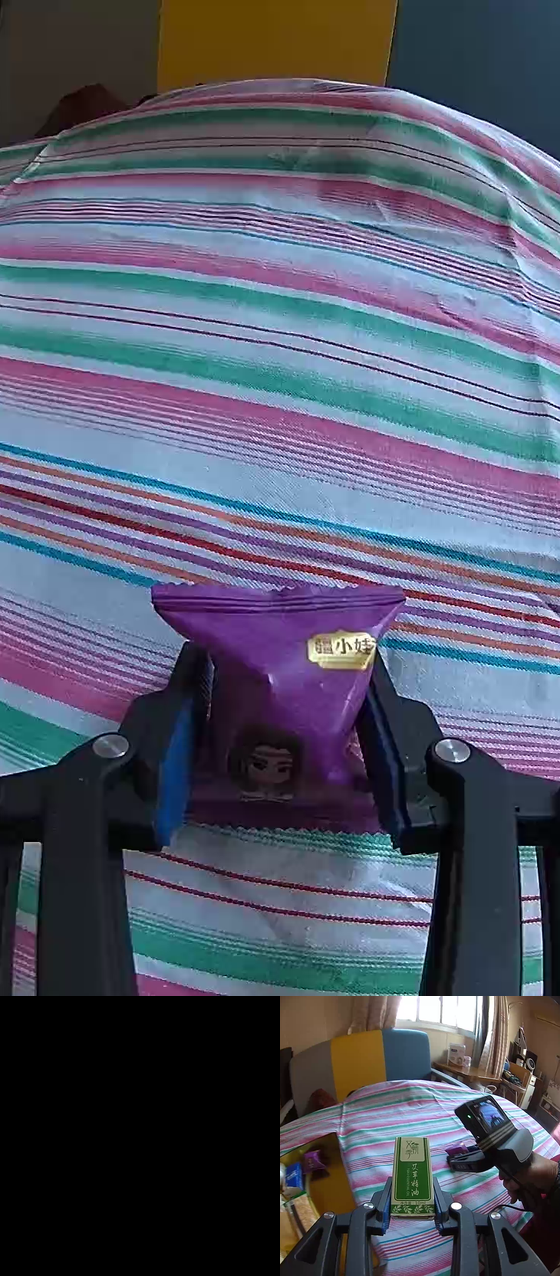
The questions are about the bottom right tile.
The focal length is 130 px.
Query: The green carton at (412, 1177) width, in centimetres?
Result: About 3.0cm
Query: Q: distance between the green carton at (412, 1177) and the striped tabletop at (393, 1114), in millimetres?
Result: About 353mm
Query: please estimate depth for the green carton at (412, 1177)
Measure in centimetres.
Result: About 9.8cm
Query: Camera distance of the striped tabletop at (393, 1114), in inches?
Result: About 16.7in
